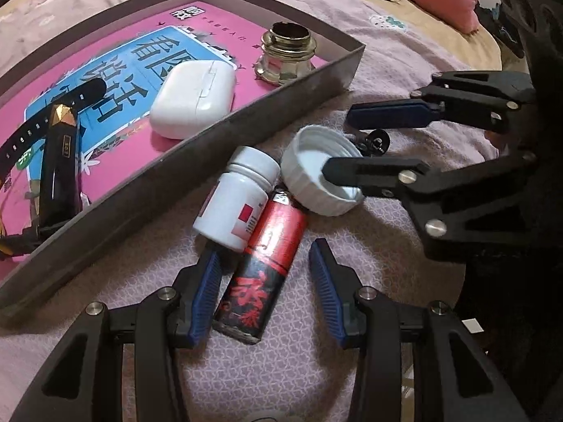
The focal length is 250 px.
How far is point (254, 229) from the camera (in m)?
0.11
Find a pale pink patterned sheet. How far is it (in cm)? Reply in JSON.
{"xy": [262, 376], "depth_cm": 8.2}
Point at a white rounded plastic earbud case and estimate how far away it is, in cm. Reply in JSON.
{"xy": [193, 101], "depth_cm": 11.7}
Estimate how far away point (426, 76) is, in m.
0.21
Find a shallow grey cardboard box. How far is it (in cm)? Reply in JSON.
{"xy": [189, 156], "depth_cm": 10.2}
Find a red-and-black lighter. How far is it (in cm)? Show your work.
Location: (260, 275)
Opposite edges: (243, 257), (286, 276)
Size in pixels = √((286 - 243)² + (276 - 257)²) = 47 px
True size ≈ 2.1 cm
Distance from the camera = focal length × true size / size in pixels = 250 × 2.1 / 47 = 11.2 cm
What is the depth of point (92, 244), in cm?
8.9
